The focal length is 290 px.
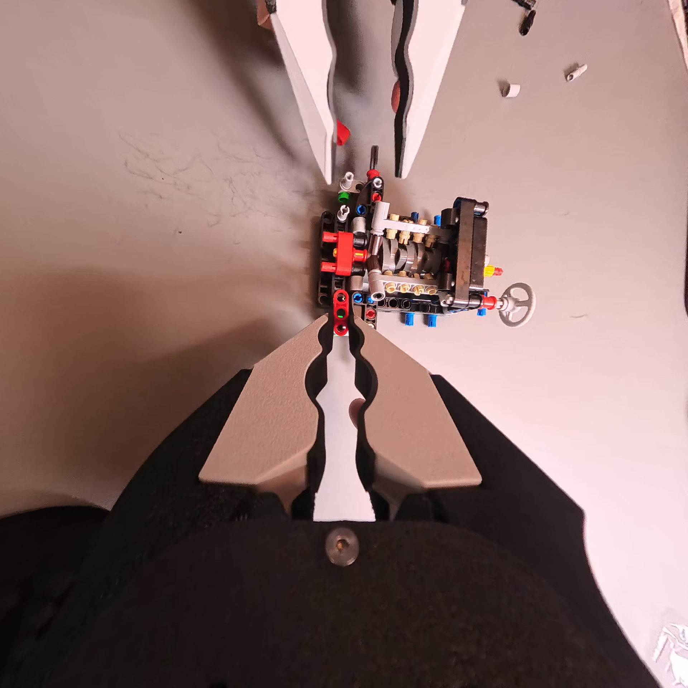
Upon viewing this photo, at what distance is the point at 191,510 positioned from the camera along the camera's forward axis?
0.058 metres

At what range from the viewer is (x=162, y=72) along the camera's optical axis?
0.165 metres

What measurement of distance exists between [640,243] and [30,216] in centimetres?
40.5

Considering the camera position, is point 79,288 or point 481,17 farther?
point 481,17

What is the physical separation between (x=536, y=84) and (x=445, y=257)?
17.4 cm

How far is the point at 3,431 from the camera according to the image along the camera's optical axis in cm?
14.7

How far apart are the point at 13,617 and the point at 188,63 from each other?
294mm

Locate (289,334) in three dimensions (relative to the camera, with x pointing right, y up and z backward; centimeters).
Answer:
(-3.3, 0.6, -17.6)

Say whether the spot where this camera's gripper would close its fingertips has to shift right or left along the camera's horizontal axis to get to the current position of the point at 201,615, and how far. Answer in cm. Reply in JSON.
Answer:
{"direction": "left", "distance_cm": 2.1}

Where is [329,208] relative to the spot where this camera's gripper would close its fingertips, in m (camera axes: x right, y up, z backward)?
(-0.009, 0.071, -0.030)

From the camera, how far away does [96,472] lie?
0.155 m

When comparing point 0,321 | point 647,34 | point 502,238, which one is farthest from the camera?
point 647,34

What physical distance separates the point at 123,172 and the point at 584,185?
31.1cm

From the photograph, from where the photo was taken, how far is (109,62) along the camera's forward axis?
0.160m

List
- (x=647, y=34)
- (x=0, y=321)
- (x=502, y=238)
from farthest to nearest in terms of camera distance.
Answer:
(x=647, y=34) → (x=502, y=238) → (x=0, y=321)

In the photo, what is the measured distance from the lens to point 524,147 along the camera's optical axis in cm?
20.9

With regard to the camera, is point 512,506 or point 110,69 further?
point 110,69

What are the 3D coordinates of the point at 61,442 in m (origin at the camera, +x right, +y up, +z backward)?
(-0.149, -0.052, -0.152)

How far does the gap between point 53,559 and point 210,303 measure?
0.142 meters

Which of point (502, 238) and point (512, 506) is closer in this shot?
point (512, 506)

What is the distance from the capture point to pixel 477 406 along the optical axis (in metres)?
0.198

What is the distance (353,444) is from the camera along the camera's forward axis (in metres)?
0.182

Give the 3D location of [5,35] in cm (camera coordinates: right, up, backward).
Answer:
(-17.7, 16.1, -15.1)

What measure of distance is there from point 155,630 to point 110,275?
174 millimetres

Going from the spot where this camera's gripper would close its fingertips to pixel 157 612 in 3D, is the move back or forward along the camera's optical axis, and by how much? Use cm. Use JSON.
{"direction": "back", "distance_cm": 11.0}

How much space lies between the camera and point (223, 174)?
0.559 feet

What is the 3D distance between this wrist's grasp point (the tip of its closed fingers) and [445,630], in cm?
12.5
